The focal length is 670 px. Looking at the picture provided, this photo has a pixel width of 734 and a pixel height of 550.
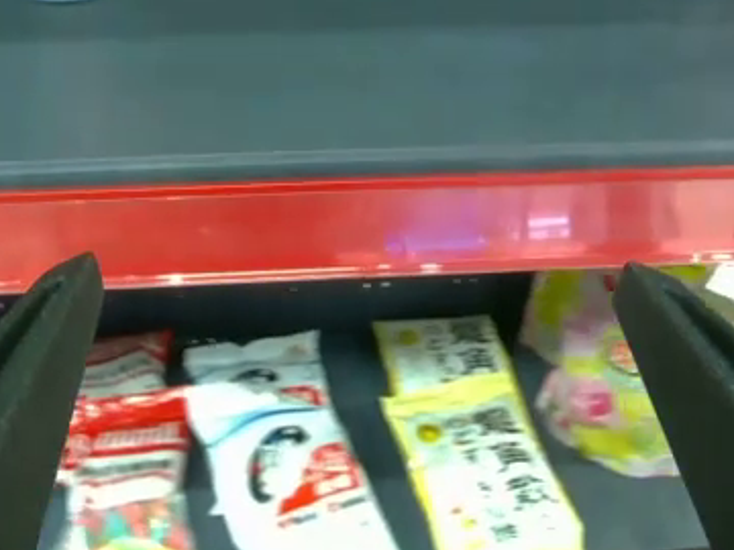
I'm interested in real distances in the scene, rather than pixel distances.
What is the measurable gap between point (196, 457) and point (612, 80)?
461 millimetres

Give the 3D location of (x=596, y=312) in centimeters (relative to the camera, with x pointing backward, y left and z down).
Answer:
(-58.8, -19.4, 3.3)

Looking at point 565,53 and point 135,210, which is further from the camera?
point 565,53

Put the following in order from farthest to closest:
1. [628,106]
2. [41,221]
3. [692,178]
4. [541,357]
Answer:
[541,357], [628,106], [692,178], [41,221]

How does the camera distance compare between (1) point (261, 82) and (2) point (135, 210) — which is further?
(1) point (261, 82)

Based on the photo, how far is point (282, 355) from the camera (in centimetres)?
68.7

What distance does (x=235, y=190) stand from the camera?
246 millimetres

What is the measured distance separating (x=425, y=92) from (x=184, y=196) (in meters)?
0.122

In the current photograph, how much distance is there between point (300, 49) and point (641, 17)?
0.190m

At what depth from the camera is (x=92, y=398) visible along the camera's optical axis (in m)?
0.636

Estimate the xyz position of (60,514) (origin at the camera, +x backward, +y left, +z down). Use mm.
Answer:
(-554, 267, 209)

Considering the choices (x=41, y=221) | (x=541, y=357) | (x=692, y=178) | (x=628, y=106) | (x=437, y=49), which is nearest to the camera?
(x=41, y=221)

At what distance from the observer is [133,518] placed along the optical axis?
1.783 ft

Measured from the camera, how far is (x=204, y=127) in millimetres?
273

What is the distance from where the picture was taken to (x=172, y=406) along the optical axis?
60.5 centimetres

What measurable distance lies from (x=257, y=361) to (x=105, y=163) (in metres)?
0.438

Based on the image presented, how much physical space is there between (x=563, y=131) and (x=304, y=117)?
0.106 meters

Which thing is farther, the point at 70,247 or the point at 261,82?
the point at 261,82

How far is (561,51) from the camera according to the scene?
0.346 m

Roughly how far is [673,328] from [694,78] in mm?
255

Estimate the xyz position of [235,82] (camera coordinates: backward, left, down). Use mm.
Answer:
(-305, 60, -87)

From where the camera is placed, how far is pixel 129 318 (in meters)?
0.682

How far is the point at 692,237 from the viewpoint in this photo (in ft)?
0.910
